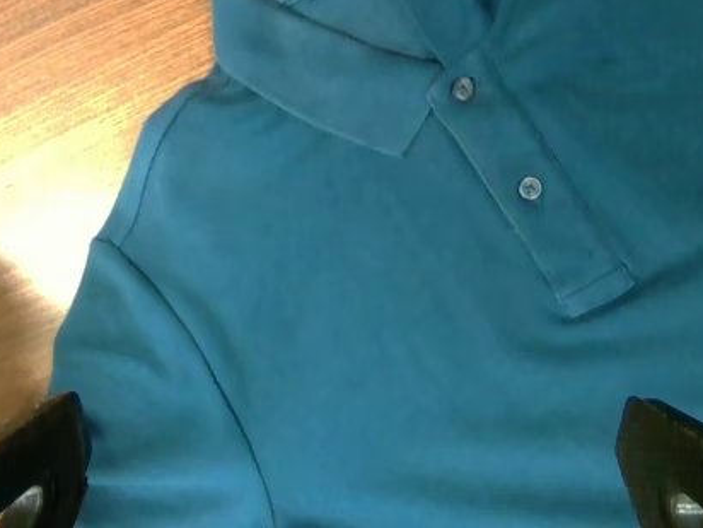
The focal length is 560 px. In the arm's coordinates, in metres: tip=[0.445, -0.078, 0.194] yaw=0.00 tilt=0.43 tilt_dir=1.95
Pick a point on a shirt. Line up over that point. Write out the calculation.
Shirt: at (516, 200)
Spot straight below the gripper: (430, 273)
Offset right in the picture: about 0.043 m
Offset up in the picture: about 0.039 m
Picture right, in the arm's axes = (cos(yaw), sin(yaw)) = (cos(0.00), sin(0.00)) = (1.000, 0.000)
Picture up, in the arm's axes = (-sin(yaw), cos(yaw)) = (0.000, 1.000)
Move = offset right * picture right + offset up * picture up = 0.043 * (1.000, 0.000) + 0.039 * (0.000, 1.000) = (0.043, 0.039) m
New position = tip + move = (0.445, -0.078) + (0.043, 0.039) = (0.488, -0.039) m
Distance to move = sqrt(0.043^2 + 0.039^2) = 0.058 m
Lined up before the move (within 0.02 m)? 0.058 >= 0.02, so no
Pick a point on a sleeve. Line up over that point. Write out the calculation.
Sleeve: at (174, 475)
Spot straight below the gripper: (430, 273)
Offset right in the picture: about -0.150 m
Offset up in the picture: about -0.125 m
Picture right, in the arm's axes = (cos(yaw), sin(yaw)) = (cos(0.00), sin(0.00)) = (1.000, 0.000)
Picture up, in the arm's axes = (-sin(yaw), cos(yaw)) = (0.000, 1.000)
Move = offset right * picture right + offset up * picture up = -0.150 * (1.000, 0.000) + (-0.125) * (0.000, 1.000) = (-0.150, -0.125) m
New position = tip + move = (0.445, -0.078) + (-0.150, -0.125) = (0.295, -0.203) m
Distance to move = sqrt((-0.150)^2 + (-0.125)^2) = 0.195 m
Lined up before the move (within 0.02 m)? 0.195 >= 0.02, so no
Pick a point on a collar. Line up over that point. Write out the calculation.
Collar: at (354, 86)
Spot straight below the gripper: (430, 273)
Offset right in the picture: about -0.041 m
Offset up in the picture: about 0.099 m
Picture right, in the arm's axes = (cos(yaw), sin(yaw)) = (cos(0.00), sin(0.00)) = (1.000, 0.000)
Picture up, in the arm's axes = (-sin(yaw), cos(yaw)) = (0.000, 1.000)
Move = offset right * picture right + offset up * picture up = -0.041 * (1.000, 0.000) + 0.099 * (0.000, 1.000) = (-0.041, 0.099) m
New position = tip + move = (0.445, -0.078) + (-0.041, 0.099) = (0.404, 0.021) m
Distance to move = sqrt((-0.041)^2 + 0.099^2) = 0.107 m
Lined up before the move (within 0.02 m)? 0.107 >= 0.02, so no
